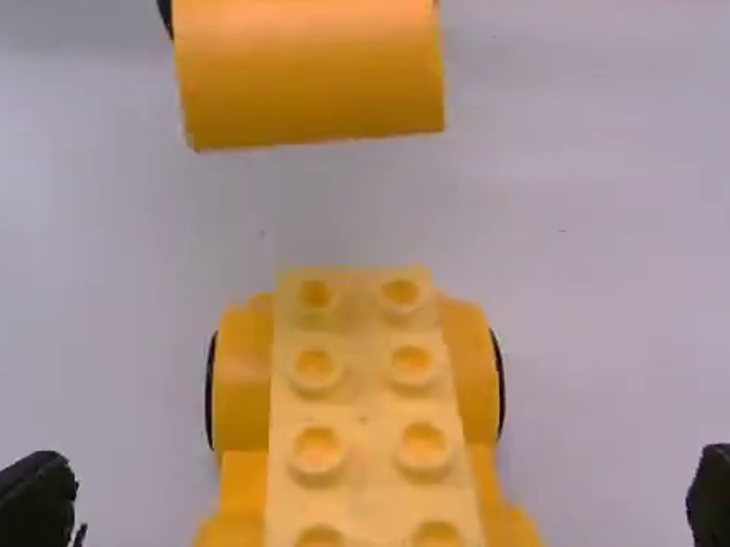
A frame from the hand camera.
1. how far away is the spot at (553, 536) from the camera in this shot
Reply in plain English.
The range from the camera to the spot at (553, 536) is 13.8 cm.
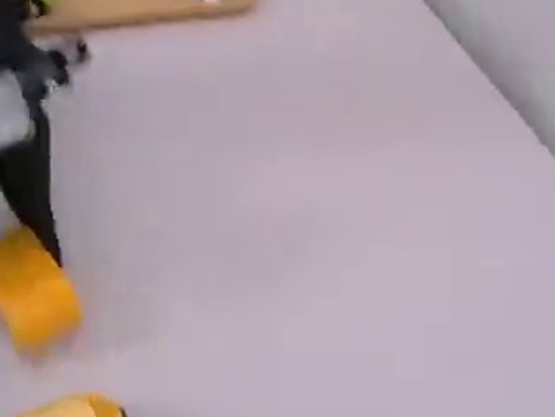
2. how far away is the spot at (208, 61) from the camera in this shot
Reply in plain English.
The range from the camera to the spot at (208, 61) is 52.6 cm.
